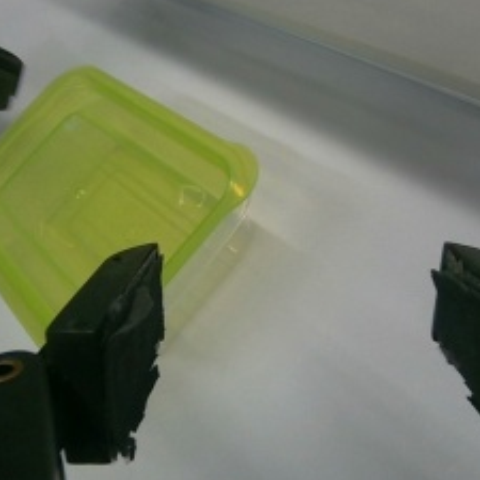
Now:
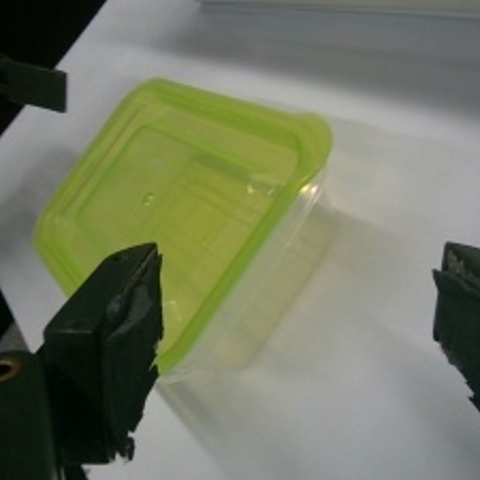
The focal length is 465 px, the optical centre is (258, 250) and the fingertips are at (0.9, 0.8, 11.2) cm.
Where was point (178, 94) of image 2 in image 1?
[111, 89]
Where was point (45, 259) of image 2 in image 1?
out of view
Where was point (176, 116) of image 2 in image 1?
[106, 107]
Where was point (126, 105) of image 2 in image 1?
[56, 88]
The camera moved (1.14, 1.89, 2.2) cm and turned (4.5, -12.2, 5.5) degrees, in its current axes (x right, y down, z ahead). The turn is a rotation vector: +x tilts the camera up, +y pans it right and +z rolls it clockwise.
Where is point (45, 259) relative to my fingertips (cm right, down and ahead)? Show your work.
Same point in image 1: out of view, so can't triangulate
Depth by eye ≈ 23.2 cm
Right of the camera = (x - centre x) × depth / focal length = (45 - 258) × 23.2 / 465 = -10.6 cm
Down from the camera = (y - centre y) × depth / focal length = (259 - 250) × 23.2 / 465 = 0.4 cm
From the fingertips = (right, down, depth) - fingertips = (-10.6, 0.4, 23.2) - (0.9, 0.8, 11.2) = (-11.5, -0.4, 12.0) cm
Between the fingers? no
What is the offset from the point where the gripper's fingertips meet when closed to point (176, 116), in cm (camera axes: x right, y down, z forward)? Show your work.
Same point in image 1: (106, 107)
Lens distortion: small
Without the rotation = (106, 107) rotated by (-4.5, 12.2, -5.5) degrees = (201, 161)
Shift in y = 161 - 116 = 45 px
Pixels from centre = 161 - 250 = -89 px
Depth = (focal length × move down - pixels from centre × move ahead) / shift = (465 × 1.89 - (-89) × 2.2) / 45 = (878.85 - (-195.8)) / 45 = 1074.65 / 45 = 23.9 cm
Right of the camera = (x - centre x) × depth / focal length = (176 - 258) × 23.9 / 465 = -4.2 cm
Down from the camera = (y - centre y) × depth / focal length = (116 - 250) × 23.9 / 465 = -6.9 cm
From the fingertips = (right, down, depth) - fingertips = (-4.2, -6.9, 23.9) - (0.9, 0.8, 11.2) = (-5.1, -7.7, 12.7) cm
Between the fingers? no
